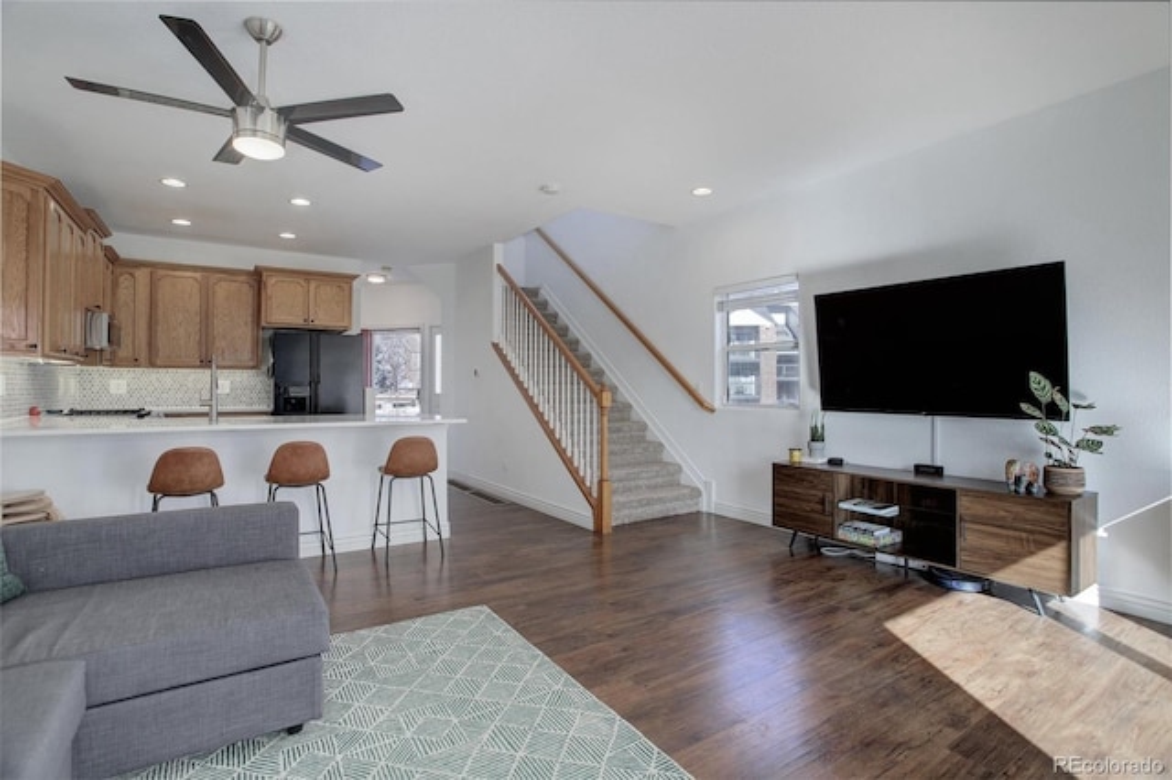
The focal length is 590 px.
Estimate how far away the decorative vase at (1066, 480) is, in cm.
302.3
